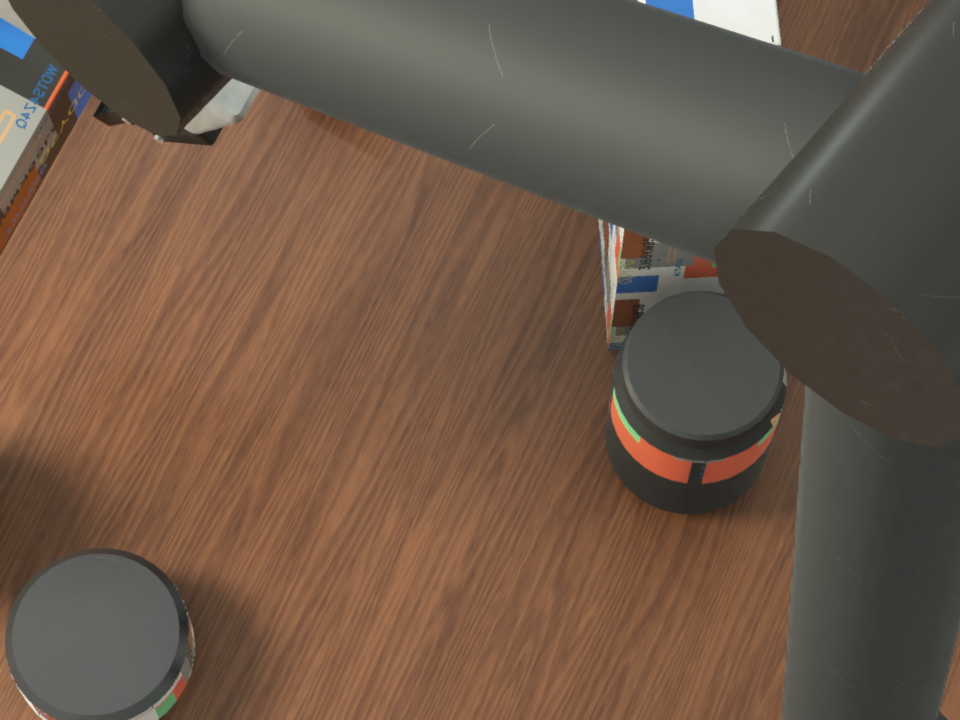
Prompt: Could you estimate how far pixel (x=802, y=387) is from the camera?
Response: 125.4 cm.

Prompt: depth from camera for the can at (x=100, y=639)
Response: 116.9 cm.

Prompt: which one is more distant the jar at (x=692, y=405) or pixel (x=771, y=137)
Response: The jar at (x=692, y=405).

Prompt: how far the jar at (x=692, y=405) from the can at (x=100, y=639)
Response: 29.2 cm.

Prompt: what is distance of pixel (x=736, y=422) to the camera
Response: 113.8 cm.

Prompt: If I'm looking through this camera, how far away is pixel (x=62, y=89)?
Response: 105.0 cm.

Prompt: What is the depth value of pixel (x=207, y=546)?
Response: 122.3 cm.

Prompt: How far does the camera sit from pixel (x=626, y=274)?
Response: 117.5 cm.

